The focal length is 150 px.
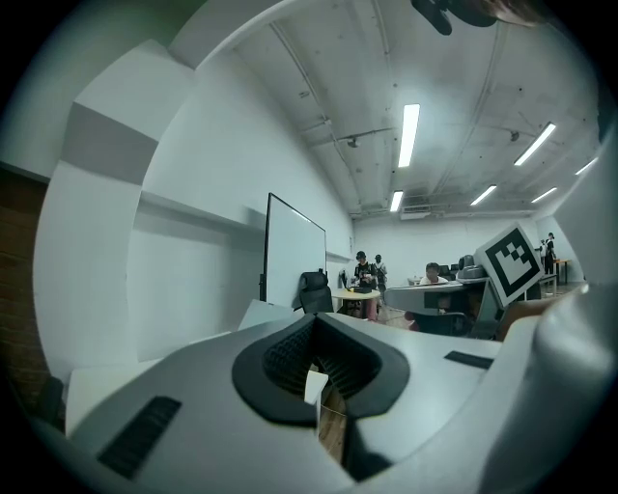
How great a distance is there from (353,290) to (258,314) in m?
2.135

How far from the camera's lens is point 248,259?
1.150 meters

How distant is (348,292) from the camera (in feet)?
8.152

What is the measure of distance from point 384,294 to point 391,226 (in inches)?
225.17

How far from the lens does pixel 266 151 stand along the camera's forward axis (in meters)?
1.189

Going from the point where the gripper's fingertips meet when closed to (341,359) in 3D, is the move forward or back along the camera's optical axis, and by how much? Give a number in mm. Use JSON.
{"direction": "back", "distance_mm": 34}

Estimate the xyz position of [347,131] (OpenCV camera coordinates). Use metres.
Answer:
(0.543, -1.724, 1.863)

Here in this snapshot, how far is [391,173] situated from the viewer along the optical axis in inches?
119.59

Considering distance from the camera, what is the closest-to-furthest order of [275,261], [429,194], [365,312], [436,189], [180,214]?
[180,214], [275,261], [365,312], [436,189], [429,194]

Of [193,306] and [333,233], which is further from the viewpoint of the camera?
[333,233]

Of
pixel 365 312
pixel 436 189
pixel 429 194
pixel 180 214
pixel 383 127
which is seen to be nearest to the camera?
pixel 180 214

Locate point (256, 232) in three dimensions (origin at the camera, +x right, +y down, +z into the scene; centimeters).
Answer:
(-46.2, -10.2, 117.0)

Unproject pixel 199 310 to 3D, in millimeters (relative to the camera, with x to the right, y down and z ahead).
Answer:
(-696, 411, 726)

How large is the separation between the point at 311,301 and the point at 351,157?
9.002 ft

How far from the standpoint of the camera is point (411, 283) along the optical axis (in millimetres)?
4061

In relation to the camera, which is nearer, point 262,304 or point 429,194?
point 262,304

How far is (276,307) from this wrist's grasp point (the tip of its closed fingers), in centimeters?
77.5

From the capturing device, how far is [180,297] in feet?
2.072

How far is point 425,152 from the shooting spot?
225.8 centimetres

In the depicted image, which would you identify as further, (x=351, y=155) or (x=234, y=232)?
(x=351, y=155)

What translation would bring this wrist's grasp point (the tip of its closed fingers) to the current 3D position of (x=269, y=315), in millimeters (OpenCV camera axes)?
(-246, 353, 657)

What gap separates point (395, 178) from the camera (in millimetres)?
3262

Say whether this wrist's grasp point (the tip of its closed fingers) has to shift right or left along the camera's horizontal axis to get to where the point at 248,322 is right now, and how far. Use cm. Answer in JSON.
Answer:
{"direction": "left", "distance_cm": 38.2}

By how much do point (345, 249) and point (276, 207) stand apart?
3237 millimetres

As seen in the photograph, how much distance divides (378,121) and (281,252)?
2267 mm

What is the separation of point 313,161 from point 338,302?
2.961m

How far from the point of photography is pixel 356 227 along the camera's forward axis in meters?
5.596
